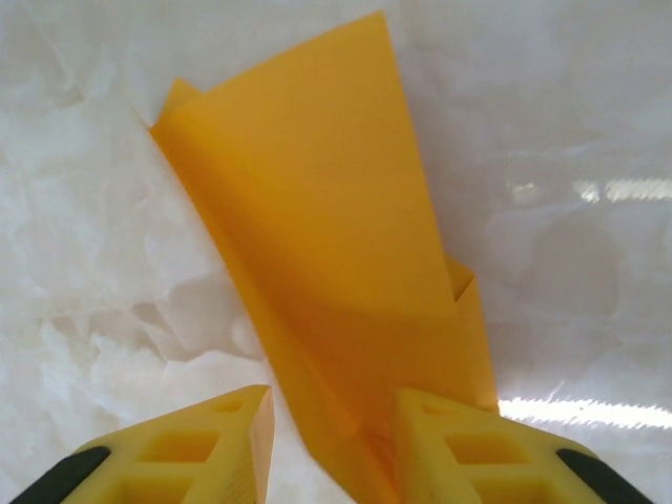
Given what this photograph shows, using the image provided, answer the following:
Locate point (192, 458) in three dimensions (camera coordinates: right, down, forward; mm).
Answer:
(-24, 36, 72)

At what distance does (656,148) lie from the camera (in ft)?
0.285

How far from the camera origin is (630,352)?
0.097 meters

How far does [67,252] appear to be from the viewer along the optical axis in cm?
13.4

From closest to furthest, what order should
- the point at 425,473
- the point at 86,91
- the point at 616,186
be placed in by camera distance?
the point at 425,473 < the point at 616,186 < the point at 86,91

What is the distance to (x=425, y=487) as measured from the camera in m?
0.064

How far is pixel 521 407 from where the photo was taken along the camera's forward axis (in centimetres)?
10.6

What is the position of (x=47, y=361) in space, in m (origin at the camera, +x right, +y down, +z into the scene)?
(-0.102, 0.039, 0.148)

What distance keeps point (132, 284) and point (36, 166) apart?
0.048m

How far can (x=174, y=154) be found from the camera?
0.382 feet

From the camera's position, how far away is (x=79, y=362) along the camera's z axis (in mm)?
144

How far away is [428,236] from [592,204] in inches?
1.45

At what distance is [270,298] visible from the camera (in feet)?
0.398

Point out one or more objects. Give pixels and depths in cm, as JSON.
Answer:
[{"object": "paper plane", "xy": [337, 243], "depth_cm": 10.8}]

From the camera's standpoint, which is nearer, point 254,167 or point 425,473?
point 425,473

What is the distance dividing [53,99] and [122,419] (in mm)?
108

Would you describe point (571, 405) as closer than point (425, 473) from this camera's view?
No

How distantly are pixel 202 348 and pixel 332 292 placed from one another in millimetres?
48
